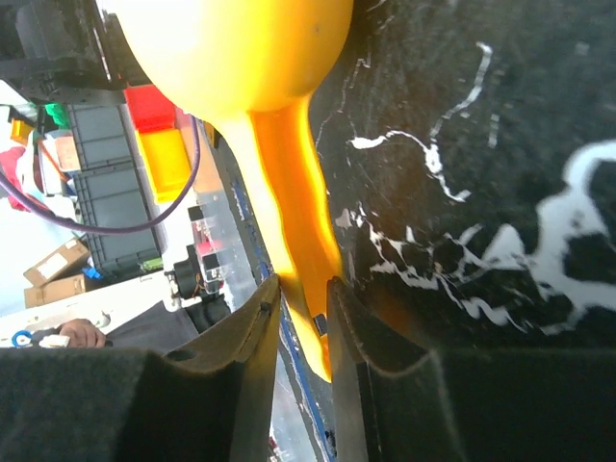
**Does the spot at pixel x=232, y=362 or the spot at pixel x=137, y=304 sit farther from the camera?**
The spot at pixel x=137, y=304, by depth.

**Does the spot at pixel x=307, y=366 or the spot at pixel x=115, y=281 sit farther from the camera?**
The spot at pixel x=115, y=281, by depth.

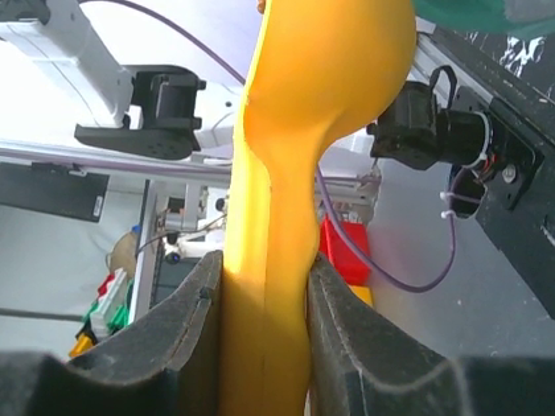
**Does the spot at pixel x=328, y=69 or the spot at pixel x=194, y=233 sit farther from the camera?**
The spot at pixel x=194, y=233, by depth.

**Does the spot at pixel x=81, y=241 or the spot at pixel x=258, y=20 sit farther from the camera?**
The spot at pixel x=81, y=241, by depth.

